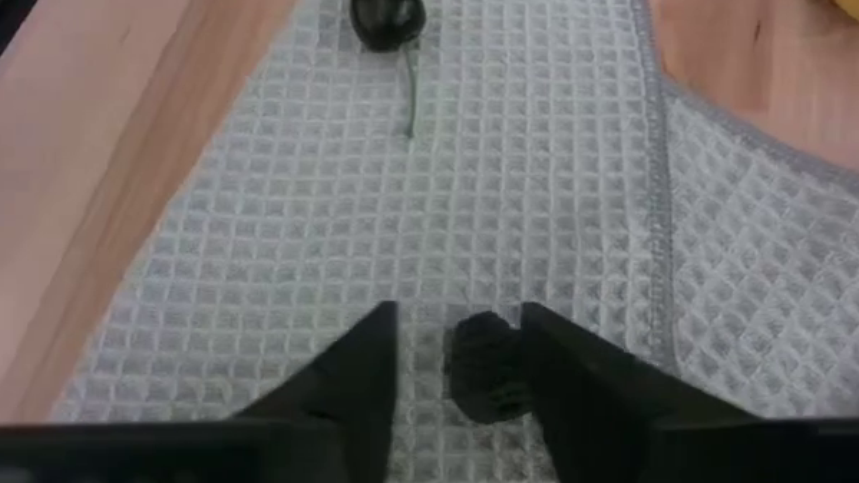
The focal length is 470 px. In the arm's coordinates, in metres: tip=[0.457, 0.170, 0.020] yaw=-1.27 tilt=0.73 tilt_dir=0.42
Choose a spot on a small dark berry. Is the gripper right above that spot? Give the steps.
Small dark berry: at (488, 366)
Where the gripper would land: (472, 326)
Gap right in the picture ≈ 0.003 m
Gap up in the picture ≈ -0.010 m
Picture right, in the arm's axes = (cos(yaw), sin(yaw)) = (cos(-1.27), sin(-1.27)) = (0.296, -0.955)
Picture up, in the arm's axes = (-sin(yaw), cos(yaw)) = (0.955, 0.296)
Move = gap right × picture right + gap up × picture up = 0.003 × (0.296, -0.955) + (-0.010) × (0.955, 0.296) = (-0.009, -0.006) m
Target = tip + move = (0.457, 0.170) + (-0.009, -0.006) = (0.448, 0.164) m
Length of the move = √((-0.009)² + (-0.006)²) = 0.011 m
Lined up (within 0.02 m)? 0.011 < 0.02, so yes
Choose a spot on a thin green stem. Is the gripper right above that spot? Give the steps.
Thin green stem: at (413, 102)
Where the gripper would land: (472, 326)
Gap right in the picture ≈ -0.016 m
Gap up in the picture ≈ 0.073 m
Picture right, in the arm's axes = (cos(yaw), sin(yaw)) = (cos(-1.27), sin(-1.27)) = (0.296, -0.955)
Picture up, in the arm's axes = (-sin(yaw), cos(yaw)) = (0.955, 0.296)
Move = gap right × picture right + gap up × picture up = -0.016 × (0.296, -0.955) + 0.073 × (0.955, 0.296) = (0.065, 0.037) m
Target = tip + move = (0.457, 0.170) + (0.065, 0.037) = (0.522, 0.207) m
Length of the move = √(0.065² + 0.037²) = 0.075 m
Lined up (within 0.02 m)? 0.075 ≥ 0.02, so no
